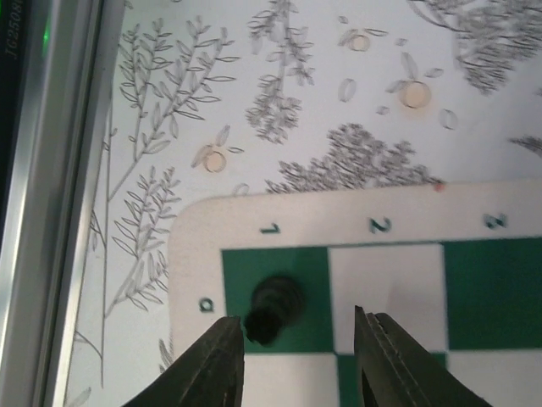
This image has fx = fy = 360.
(1) distance from camera to the point at <17, 337> (mm)?
Solution: 142mm
(2) At what distance from the camera does the point at <195, 167> appear (mm)?
Solution: 132mm
(3) Is the separation between the point at <426, 103> and the camera under 66mm? True or false?
Solution: false
(4) What is the distance between the point at <17, 337> and the point at <43, 34>, measured point to point (mm)?
Solution: 112mm
(5) What distance separates the point at <43, 34> from the camera (mm)?
Solution: 137mm
(6) nearer the camera? the point at <346, 146> or the point at <52, 322>
Solution: the point at <346, 146>
(7) What's the 3D distance the point at <426, 103> to the point at <195, 167> (mm)?
Solution: 83mm
